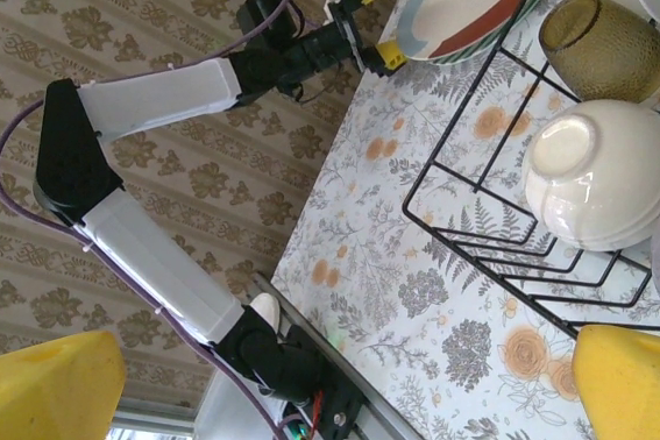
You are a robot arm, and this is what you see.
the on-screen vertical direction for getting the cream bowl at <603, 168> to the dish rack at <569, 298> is down
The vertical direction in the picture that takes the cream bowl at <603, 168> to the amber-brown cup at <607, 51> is up.
